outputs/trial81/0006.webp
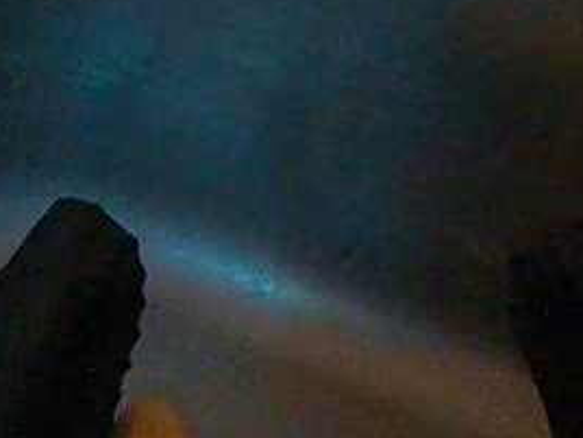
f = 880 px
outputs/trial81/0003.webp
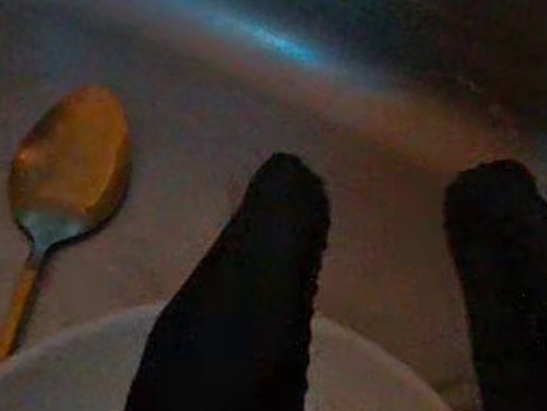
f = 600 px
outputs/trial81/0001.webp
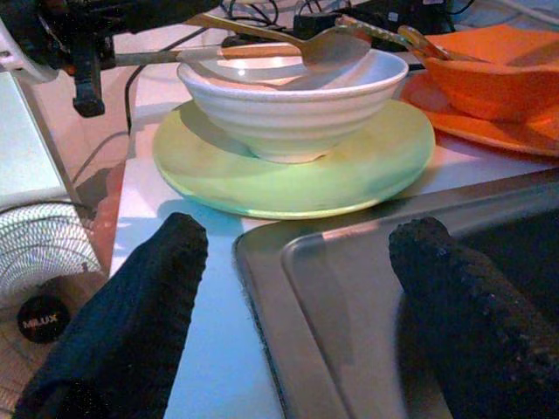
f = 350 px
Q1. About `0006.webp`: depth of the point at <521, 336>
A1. 10.2cm

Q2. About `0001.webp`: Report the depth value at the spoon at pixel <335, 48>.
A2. 28.7cm

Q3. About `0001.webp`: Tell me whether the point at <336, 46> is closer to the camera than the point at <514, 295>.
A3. no

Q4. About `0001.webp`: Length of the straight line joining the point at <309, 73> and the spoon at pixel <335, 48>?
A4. 2.9cm

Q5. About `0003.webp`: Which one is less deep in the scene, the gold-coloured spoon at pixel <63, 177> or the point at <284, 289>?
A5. the point at <284, 289>

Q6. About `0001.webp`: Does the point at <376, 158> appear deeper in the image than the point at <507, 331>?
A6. yes

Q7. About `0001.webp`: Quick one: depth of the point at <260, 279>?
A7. 16.7cm

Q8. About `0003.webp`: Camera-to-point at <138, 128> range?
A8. 25.7cm

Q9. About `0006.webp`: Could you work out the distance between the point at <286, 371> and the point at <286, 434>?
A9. 2.4cm

